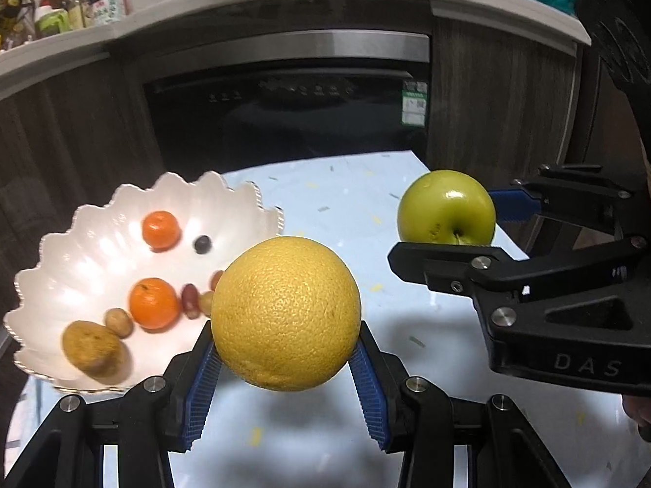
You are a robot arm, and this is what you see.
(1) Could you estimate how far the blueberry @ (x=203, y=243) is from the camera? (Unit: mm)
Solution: 319 millimeters
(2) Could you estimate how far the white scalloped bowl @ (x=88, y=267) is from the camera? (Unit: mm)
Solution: 296 millimeters
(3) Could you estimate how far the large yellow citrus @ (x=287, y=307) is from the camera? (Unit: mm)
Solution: 88 millimeters
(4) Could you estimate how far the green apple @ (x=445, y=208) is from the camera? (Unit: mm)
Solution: 110 millimeters
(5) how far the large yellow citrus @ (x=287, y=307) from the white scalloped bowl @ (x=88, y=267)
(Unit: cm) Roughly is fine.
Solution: 31 centimeters
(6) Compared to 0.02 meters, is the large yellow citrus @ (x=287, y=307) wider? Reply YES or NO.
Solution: YES
